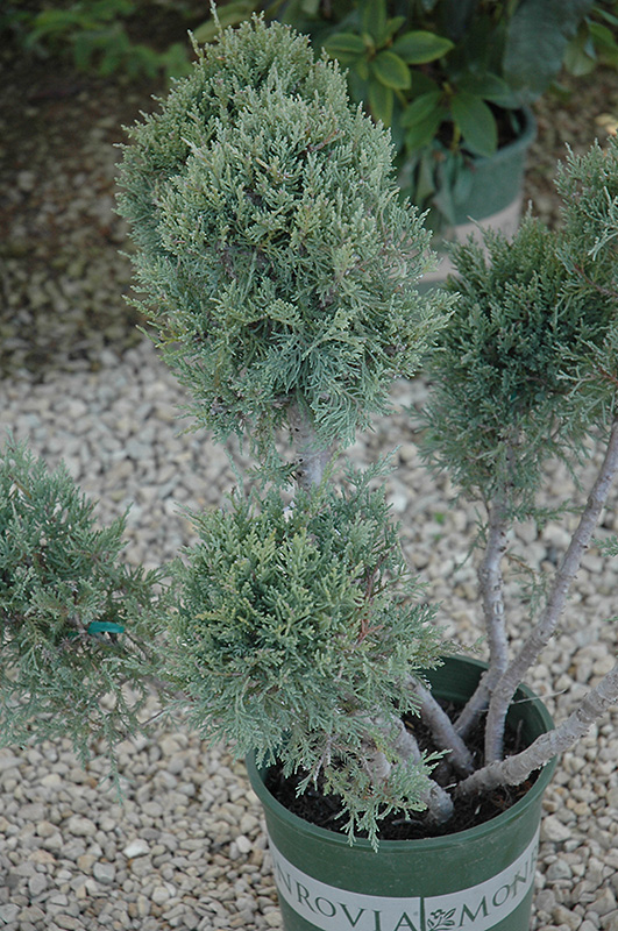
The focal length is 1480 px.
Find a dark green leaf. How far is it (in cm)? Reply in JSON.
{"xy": [475, 122], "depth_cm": 210.9}
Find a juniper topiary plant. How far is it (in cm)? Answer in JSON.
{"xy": [306, 362], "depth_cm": 116.6}
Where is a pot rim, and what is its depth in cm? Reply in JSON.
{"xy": [417, 841], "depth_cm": 128.2}
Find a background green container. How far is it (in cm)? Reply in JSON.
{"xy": [497, 177], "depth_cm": 235.8}
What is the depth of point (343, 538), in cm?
120.0
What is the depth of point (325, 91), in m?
1.159
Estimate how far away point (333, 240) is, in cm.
110.1
